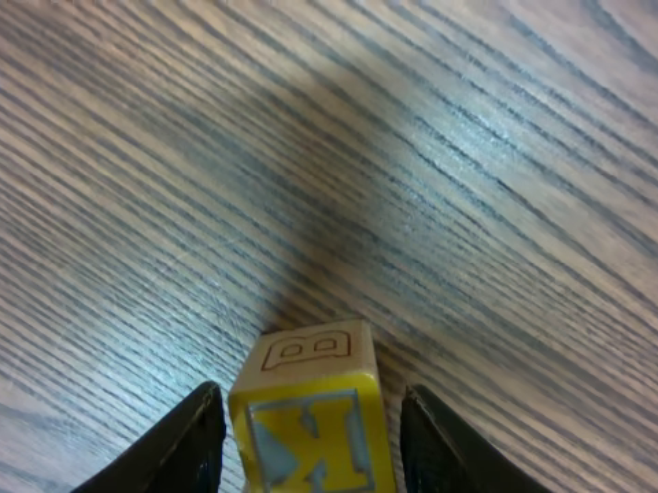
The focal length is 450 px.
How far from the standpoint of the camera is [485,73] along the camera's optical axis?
0.334ft

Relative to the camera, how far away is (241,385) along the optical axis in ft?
0.29

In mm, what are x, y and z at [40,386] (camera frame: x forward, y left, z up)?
(120, 80, -39)

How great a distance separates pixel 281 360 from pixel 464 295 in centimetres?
4.8

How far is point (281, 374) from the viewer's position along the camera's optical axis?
0.09 m

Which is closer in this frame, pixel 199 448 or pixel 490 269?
pixel 199 448

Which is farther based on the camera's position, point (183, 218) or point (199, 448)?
point (183, 218)

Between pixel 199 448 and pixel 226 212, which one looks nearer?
pixel 199 448

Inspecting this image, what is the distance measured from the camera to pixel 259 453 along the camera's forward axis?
8.6 centimetres

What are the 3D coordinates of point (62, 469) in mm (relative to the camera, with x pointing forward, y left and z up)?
(124, 77, -64)

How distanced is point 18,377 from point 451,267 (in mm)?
121

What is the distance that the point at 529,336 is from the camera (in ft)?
0.37

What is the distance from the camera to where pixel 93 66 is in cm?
10.4

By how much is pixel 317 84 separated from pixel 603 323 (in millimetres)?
91

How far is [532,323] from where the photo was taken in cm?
11.2

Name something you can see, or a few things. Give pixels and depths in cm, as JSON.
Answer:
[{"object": "yellow block", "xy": [314, 410], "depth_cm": 8.4}]

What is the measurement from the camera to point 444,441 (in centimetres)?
6.8

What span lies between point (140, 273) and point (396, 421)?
0.08 metres
